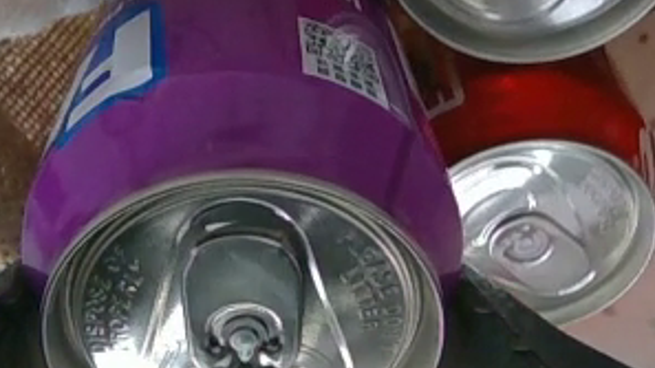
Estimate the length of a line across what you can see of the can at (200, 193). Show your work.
Actual size ~ 5.8 cm
Edge pixels: (26, 236), (431, 138)
Size in pixels = sqrt((431 - 26)**2 + (236 - 138)**2) = 417 px
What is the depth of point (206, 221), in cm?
11.0
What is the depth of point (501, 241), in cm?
18.2
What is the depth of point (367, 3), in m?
0.15
